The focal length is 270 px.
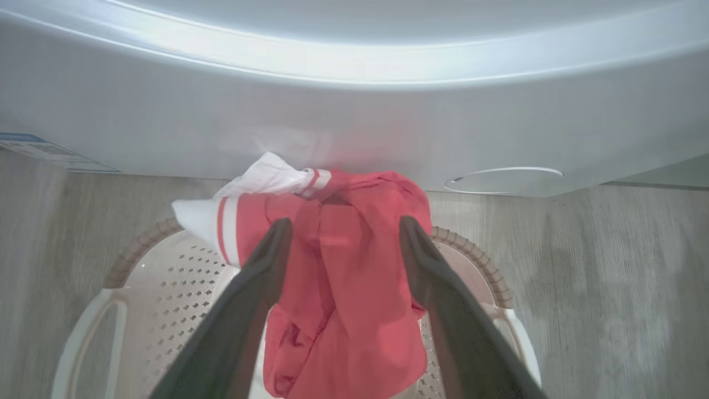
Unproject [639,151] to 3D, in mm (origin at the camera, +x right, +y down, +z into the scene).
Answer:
(238, -49, 215)

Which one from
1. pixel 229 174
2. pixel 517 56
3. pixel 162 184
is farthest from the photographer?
pixel 162 184

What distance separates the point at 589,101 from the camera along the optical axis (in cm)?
14.9

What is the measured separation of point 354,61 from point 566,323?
0.44 metres

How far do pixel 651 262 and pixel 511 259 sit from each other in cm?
24.4

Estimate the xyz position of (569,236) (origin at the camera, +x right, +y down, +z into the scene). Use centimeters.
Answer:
(32.1, 4.0, 39.7)

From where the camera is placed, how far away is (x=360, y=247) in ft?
0.52

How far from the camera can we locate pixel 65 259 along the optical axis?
0.33m

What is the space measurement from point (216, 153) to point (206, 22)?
0.14 metres

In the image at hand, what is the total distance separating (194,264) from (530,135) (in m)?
0.30

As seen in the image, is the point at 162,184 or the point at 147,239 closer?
the point at 147,239

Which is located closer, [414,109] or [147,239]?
[414,109]

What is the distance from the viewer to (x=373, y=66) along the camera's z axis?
0.432 feet

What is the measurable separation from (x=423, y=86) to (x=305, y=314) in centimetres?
14.7

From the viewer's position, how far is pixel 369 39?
0.13 meters

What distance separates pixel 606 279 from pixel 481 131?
38.3cm

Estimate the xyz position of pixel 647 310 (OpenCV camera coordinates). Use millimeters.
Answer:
(442, 152, 383)

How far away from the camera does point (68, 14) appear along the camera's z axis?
0.11 m

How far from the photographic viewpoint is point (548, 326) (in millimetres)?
364

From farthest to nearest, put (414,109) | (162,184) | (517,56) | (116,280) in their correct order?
(162,184) → (116,280) → (414,109) → (517,56)

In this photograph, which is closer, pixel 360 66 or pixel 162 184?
pixel 360 66

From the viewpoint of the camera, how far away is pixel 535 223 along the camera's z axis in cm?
39.6

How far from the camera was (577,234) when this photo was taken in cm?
39.9
